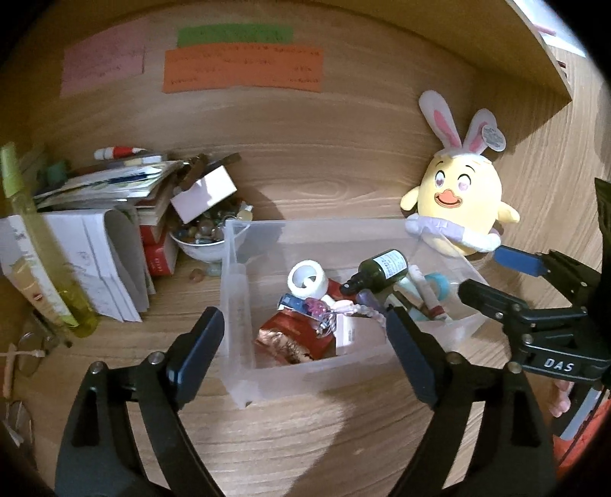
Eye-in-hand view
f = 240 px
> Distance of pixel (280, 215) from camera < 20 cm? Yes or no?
No.
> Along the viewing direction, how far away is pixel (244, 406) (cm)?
In this image, the depth of pixel (244, 406) is roughly 15.7 cm.
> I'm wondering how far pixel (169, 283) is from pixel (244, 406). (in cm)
From pixel (244, 406) to pixel (169, 283) it is 17.5 cm.
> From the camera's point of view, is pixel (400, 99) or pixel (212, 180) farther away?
As for pixel (212, 180) and pixel (400, 99), the farther away is pixel (400, 99).
